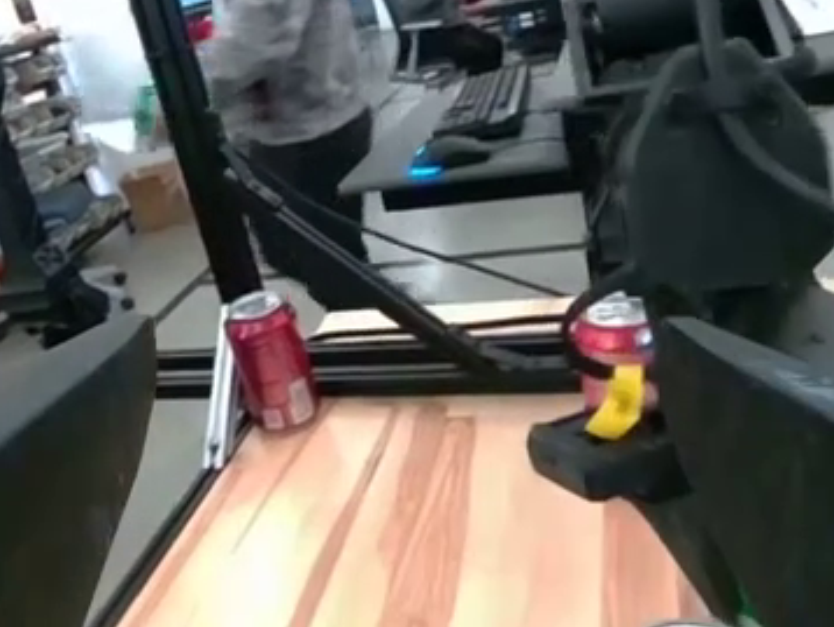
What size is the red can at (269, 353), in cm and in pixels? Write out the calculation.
Physical size ≈ 12.7 cm
Edge pixels: (253, 295), (291, 427)
Size in the image = √((291 − 253)² + (427 − 295)²) = 137 px
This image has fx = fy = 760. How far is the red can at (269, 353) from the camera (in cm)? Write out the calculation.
Depth = focal length × physical size ÷ size in the image = 760 × 12.7 ÷ 137 = 70.5 cm
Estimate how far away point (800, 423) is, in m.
0.077
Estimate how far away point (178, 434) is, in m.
0.740
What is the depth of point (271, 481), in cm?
63.8
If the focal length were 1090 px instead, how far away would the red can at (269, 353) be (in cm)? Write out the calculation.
Depth = focal length × physical size ÷ size in the image = 1090 × 12.7 ÷ 137 = 101.0 cm
